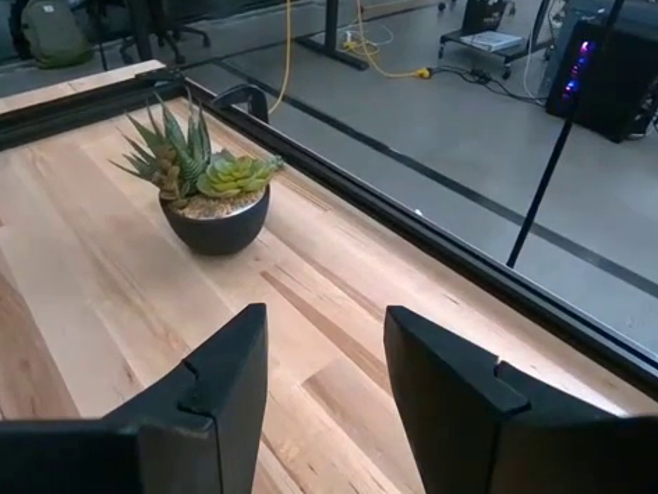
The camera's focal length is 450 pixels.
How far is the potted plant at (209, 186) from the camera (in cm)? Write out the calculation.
Physical size ≈ 12.5 cm
Edge pixels: (147, 145), (263, 222)
Apparent size = sqrt((263 - 147)^2 + (222 - 145)^2) = 139 px
Distance from the camera = focal length * physical size / apparent size = 450 * 12.5 / 139 = 40.5 cm
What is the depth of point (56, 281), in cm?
41.2
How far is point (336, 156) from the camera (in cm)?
227.4
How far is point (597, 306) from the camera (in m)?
1.52
